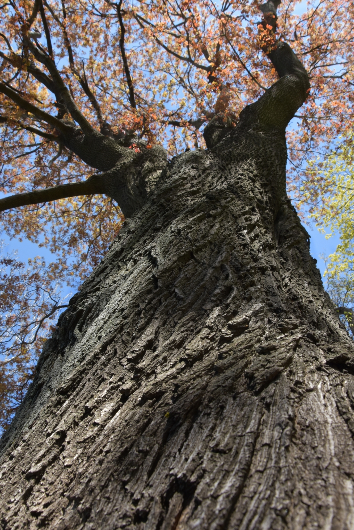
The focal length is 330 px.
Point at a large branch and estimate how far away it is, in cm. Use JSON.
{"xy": [60, 86], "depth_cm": 446.2}
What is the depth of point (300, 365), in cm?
154.3
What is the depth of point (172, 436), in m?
1.414
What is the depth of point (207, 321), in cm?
172.7
